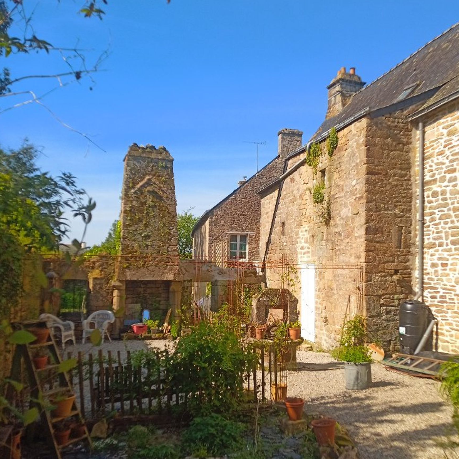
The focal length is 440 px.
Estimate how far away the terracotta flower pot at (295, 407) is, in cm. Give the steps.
Edges: (294, 397), (294, 421)
Physical span ≈ 29.7 cm
Apparent span = 421 − 397 = 24 px
Depth = focal length × physical span ÷ apparent span = 440 × 29.7 ÷ 24 = 544.5 cm
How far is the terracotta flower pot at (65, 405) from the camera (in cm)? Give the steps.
Edges: (64, 396), (64, 418)
Physical span ≈ 22.9 cm
Apparent span = 418 − 396 = 22 px
Depth = focal length × physical span ÷ apparent span = 440 × 22.9 ÷ 22 = 458.0 cm
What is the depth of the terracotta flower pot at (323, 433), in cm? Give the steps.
Edges: (323, 417), (323, 446)
Physical span ≈ 31.3 cm
Apparent span = 446 − 417 = 29 px
Depth = focal length × physical span ÷ apparent span = 440 × 31.3 ÷ 29 = 474.9 cm
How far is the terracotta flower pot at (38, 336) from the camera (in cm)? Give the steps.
Edges: (29, 330), (49, 330)
Physical span ≈ 22.1 cm
Apparent span = 49 − 29 = 20 px
Depth = focal length × physical span ÷ apparent span = 440 × 22.1 ÷ 20 = 486.2 cm
